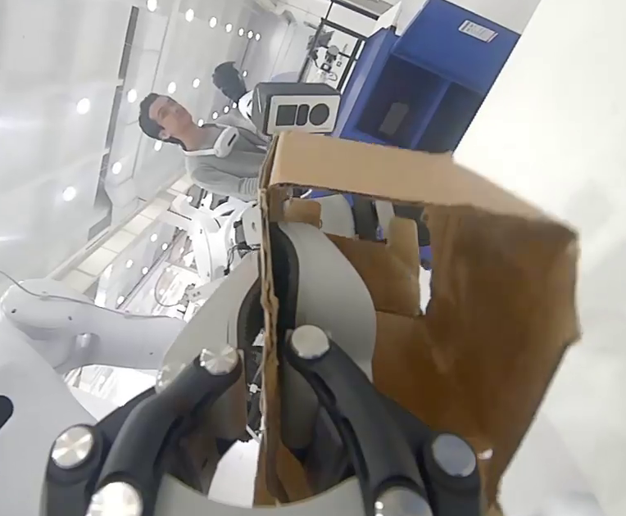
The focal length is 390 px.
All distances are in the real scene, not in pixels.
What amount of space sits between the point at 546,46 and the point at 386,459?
26.52 inches

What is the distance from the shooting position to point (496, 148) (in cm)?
58.0

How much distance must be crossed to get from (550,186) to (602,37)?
18.6 cm

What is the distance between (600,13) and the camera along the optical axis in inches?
18.95

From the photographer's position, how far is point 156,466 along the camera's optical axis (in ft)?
0.212

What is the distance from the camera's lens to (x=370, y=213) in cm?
28.7

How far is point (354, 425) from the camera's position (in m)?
0.073

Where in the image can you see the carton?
(478, 291)

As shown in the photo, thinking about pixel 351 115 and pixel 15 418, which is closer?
pixel 15 418

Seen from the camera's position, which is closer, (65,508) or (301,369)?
(65,508)

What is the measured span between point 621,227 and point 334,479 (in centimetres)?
37.3

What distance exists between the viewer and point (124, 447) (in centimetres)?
6.6

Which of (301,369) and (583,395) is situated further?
(583,395)

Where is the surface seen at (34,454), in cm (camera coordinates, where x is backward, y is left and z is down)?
(-31.3, 24.2, 17.7)

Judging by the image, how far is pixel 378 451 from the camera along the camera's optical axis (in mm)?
69

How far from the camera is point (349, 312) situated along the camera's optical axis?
10.2cm

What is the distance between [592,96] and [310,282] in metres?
0.482

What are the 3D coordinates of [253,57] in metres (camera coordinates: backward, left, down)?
(-6.516, 0.905, -3.457)
